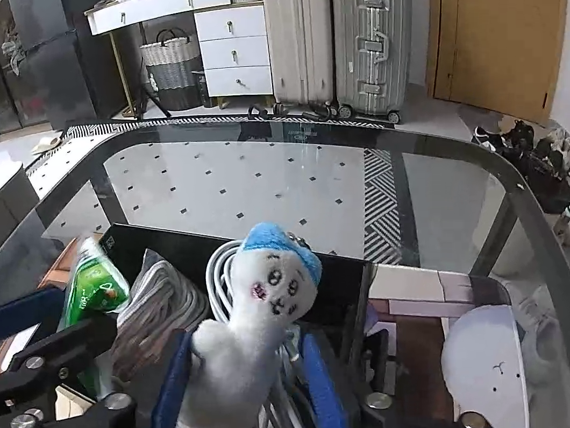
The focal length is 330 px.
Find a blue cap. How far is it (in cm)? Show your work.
Location: (265, 236)
Endpoints: (249, 232), (322, 266)
Span in the image = √((322 − 249)² + (266 − 232)²) = 81 px
Actual span ≈ 3.2 cm
Distance = focal length × actual span / span in the image = 330 × 3.2 / 81 = 13.0 cm
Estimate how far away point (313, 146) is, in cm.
47.1
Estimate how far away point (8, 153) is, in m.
1.910
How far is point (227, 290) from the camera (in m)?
0.165
